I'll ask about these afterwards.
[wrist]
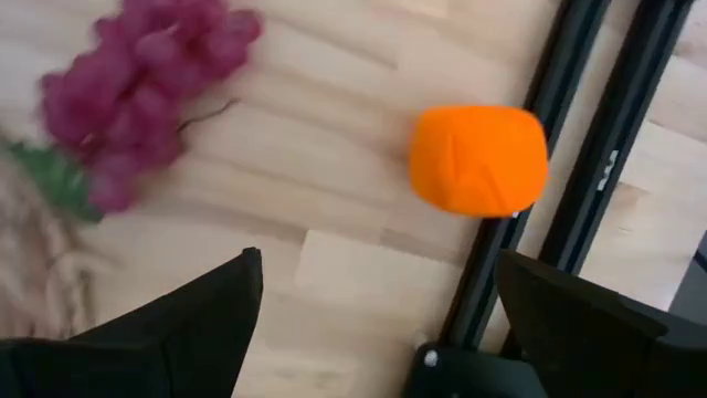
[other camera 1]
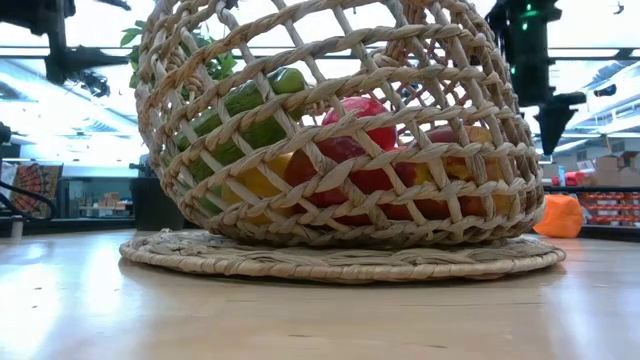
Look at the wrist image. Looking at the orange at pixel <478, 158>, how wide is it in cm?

7.2 cm.

